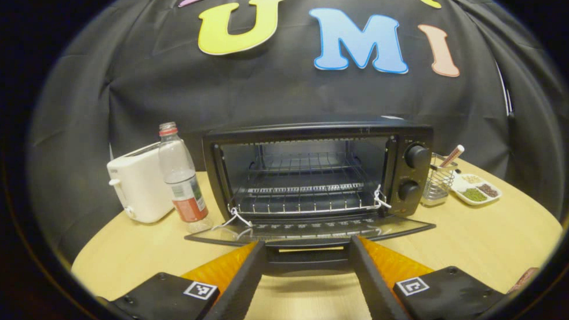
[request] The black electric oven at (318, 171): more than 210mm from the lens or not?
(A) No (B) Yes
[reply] B
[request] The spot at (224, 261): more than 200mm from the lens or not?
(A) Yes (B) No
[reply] B
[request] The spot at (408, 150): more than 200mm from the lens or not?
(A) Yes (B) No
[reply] A
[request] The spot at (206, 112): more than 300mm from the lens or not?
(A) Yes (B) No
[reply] A
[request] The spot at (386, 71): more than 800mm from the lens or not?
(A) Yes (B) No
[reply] B
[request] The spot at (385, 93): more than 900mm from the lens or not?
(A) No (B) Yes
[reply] A
